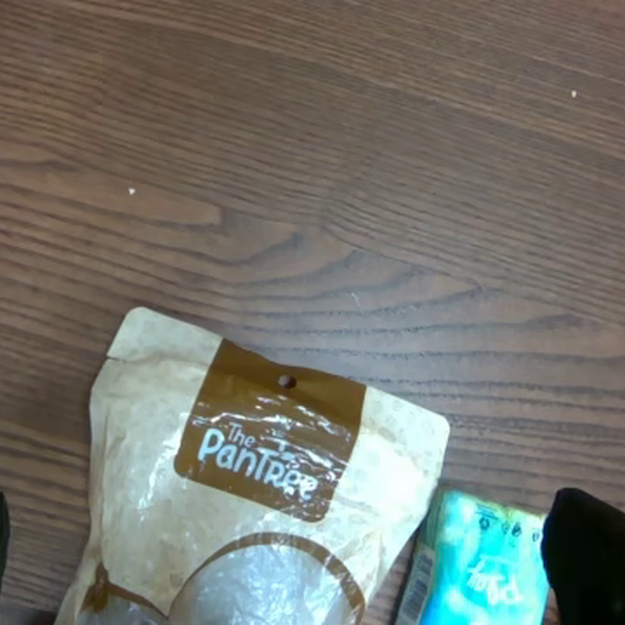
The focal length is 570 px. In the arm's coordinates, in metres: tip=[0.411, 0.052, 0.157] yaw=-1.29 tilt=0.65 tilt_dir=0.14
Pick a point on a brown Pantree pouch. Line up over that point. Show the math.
Brown Pantree pouch: pixel (266, 462)
Spot straight below the gripper: (233, 458)
Error right in the picture ≈ 0.014 m
Error up in the picture ≈ -0.002 m
Picture right, in the arm's axes = (cos(yaw), sin(yaw)) = (cos(-1.29), sin(-1.29)) = (0.277, -0.961)
Picture up, in the arm's axes = (-sin(yaw), cos(yaw)) = (0.961, 0.277)
Move = error right × picture right + error up × picture up = 0.014 × (0.277, -0.961) + (-0.002) × (0.961, 0.277) = (0.002, -0.014) m
New position = tip + move = (0.411, 0.052) + (0.002, -0.014) = (0.413, 0.038) m
Length of the move = √(0.002² + (-0.014)²) = 0.014 m
Lined up already (within 0.02 m)? 0.014 < 0.02, so yes
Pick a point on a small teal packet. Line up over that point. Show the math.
Small teal packet: pixel (480, 584)
Spot straight below the gripper: (233, 458)
Error right in the picture ≈ 0.102 m
Error up in the picture ≈ -0.051 m
Picture right, in the arm's axes = (cos(yaw), sin(yaw)) = (cos(-1.29), sin(-1.29)) = (0.277, -0.961)
Picture up, in the arm's axes = (-sin(yaw), cos(yaw)) = (0.961, 0.277)
Move = error right × picture right + error up × picture up = 0.102 × (0.277, -0.961) + (-0.051) × (0.961, 0.277) = (-0.021, -0.112) m
New position = tip + move = (0.411, 0.052) + (-0.021, -0.112) = (0.390, -0.060) m
Length of the move = √((-0.021)² + (-0.112)²) = 0.114 m
Lined up already (within 0.02 m)? 0.114 ≥ 0.02, so no
